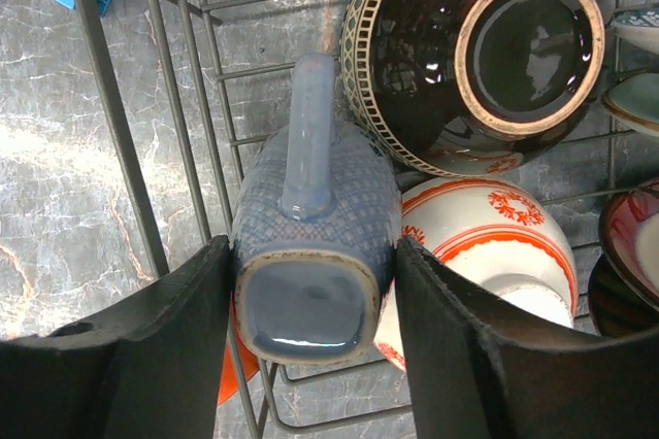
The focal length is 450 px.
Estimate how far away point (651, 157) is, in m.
0.254
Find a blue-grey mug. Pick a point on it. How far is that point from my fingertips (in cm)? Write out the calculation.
Where the fingertips would meet: pixel (314, 243), depth ≈ 15.0 cm
Blue-grey mug: pixel (317, 220), depth ≈ 12.1 cm
Forward = object depth − fingertip depth = 12.1 − 15.0 = -2.9 cm
Right of the fingertips ≈ 0.1 cm
Down from the fingertips ≈ -0.9 cm
Total distance = √(forward² + right² + down²) = √((-2.9)² + 0.1² + (-0.9)²) = 3.0 cm
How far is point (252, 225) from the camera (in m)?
0.125
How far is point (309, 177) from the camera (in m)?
0.120
